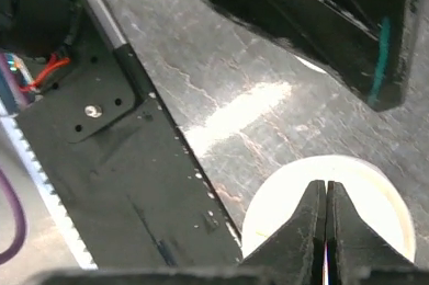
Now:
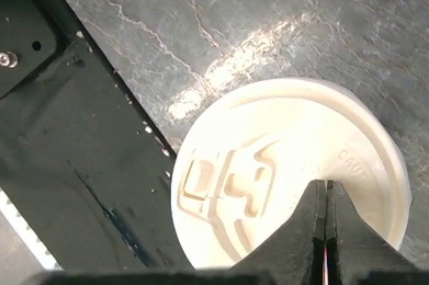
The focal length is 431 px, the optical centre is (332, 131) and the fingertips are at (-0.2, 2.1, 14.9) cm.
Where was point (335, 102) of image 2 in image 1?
[362, 171]
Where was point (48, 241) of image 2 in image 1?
[100, 263]
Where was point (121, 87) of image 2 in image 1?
[180, 139]
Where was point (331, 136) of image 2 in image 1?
[359, 194]
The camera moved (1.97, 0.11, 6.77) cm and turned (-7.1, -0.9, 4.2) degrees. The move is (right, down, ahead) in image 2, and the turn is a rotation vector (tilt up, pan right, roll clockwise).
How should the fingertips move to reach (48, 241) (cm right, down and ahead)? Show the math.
Same point in image 1: (100, 263)
Lens distortion: small
Corrected for the turn = (100, 263) rotated by (7.1, 0.9, -4.2) degrees = (124, 221)
Disparity in x = 124 - 48 = 76 px
Pixels from centre = 124 - 332 = -208 px
Depth = (focal length * move right - pixels from centre * move ahead) / disparity = (431 * 1.97 - (-208) * 6.77) / 76 = (849.07 - (-1408.16)) / 76 = 2257.23 / 76 = 29.7 cm
Right of the camera: about -19.8 cm
Down from the camera: about 7.7 cm
Offset = (right, down, depth) - fingertips = (-19.8, 7.7, 29.7) - (-0.2, 2.1, 14.9) = (-19.6, 5.6, 14.8) cm
Between the fingers? no
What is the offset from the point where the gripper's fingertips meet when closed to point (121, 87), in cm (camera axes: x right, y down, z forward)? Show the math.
Same point in image 1: (180, 139)
Lens distortion: small
Corrected for the turn = (180, 139) rotated by (7.1, 0.9, -4.2) degrees = (186, 96)
Disparity in x = 186 - 121 = 65 px
Pixels from centre = 186 - 332 = -146 px
Depth = (focal length * move right - pixels from centre * move ahead) / disparity = (431 * 1.97 - (-146) * 6.77) / 65 = (849.07 - (-988.42)) / 65 = 1837.49 / 65 = 28.3 cm
Right of the camera = (x - centre x) * depth / focal length = (121 - 332) * 28.3 / 431 = -13.9 cm
Down from the camera = (y - centre y) * depth / focal length = (87 - 131) * 28.3 / 431 = -2.9 cm
Offset = (right, down, depth) - fingertips = (-13.9, -2.9, 28.3) - (-0.2, 2.1, 14.9) = (-13.7, -5.0, 13.4) cm
Between the fingers? no
